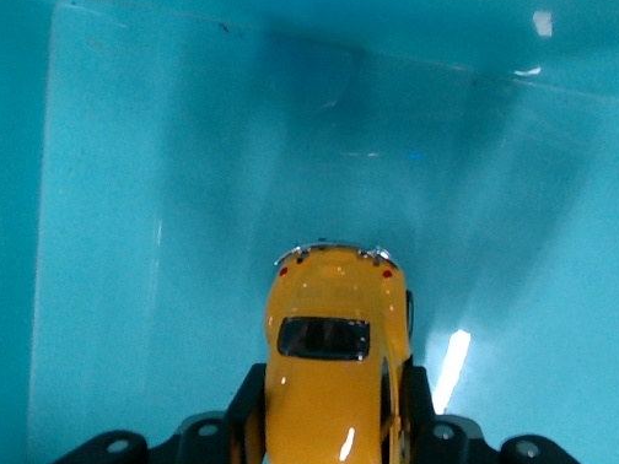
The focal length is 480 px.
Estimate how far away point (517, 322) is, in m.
0.168
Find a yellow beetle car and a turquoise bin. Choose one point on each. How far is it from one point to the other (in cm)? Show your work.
Yellow beetle car: at (340, 301), depth ≈ 13.9 cm
Turquoise bin: at (518, 107), depth ≈ 15.5 cm
Difference in the image plane ≈ 8.3 cm
Depth difference = 15.5 - 13.9 = 1.6 cm
Distance = √(difference in the image plane² + depth difference²) = √(8.3² + 1.6²) = 8.5 cm
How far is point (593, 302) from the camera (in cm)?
16.3
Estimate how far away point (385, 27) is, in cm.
13.6
